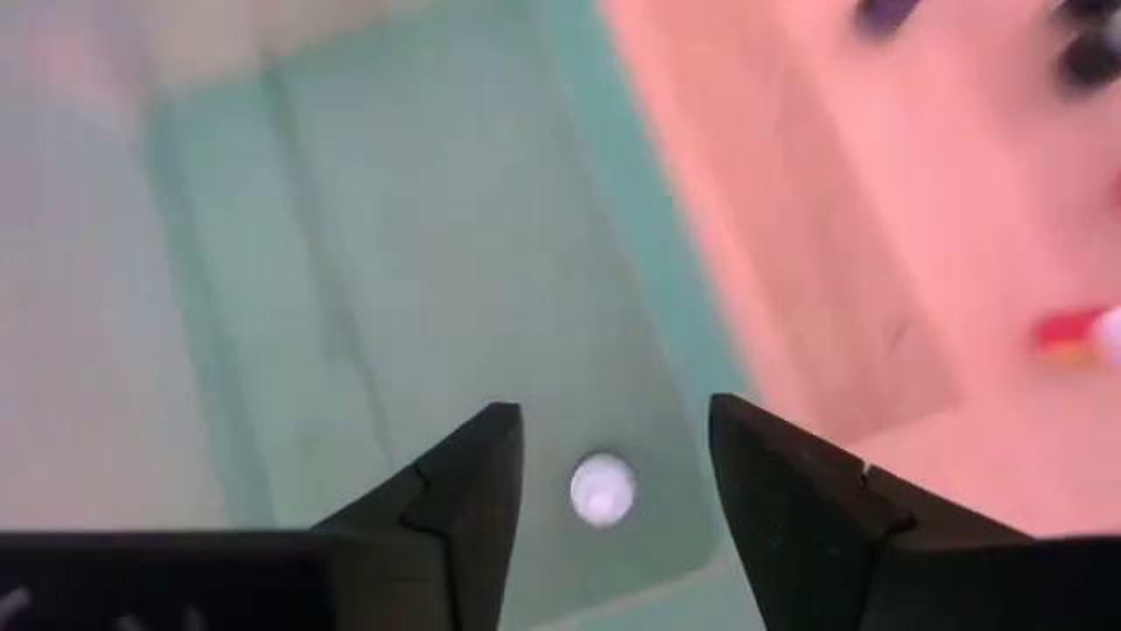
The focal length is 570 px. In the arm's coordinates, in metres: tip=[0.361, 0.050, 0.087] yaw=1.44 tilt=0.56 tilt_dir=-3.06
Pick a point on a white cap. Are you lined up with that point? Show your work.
White cap: at (601, 488)
Going straight down, the gripper lands at: (628, 419)
Gap right in the picture: about -0.007 m
Gap up in the picture: about -0.019 m
Picture right, in the arm's axes = (cos(yaw), sin(yaw)) = (cos(1.44), sin(1.44)) = (0.130, 0.991)
Picture up, in the arm's axes = (-sin(yaw), cos(yaw)) = (-0.991, 0.130)
Move = gap right * picture right + gap up * picture up = -0.007 * (0.130, 0.991) + (-0.019) * (-0.991, 0.130) = (0.018, -0.009) m
New position = tip + move = (0.361, 0.050) + (0.018, -0.009) = (0.379, 0.041) m
Length of the move = sqrt(0.018^2 + (-0.009)^2) = 0.02012 m
Lined up (within 0.02 m)? 0.02012 >= 0.02, so no
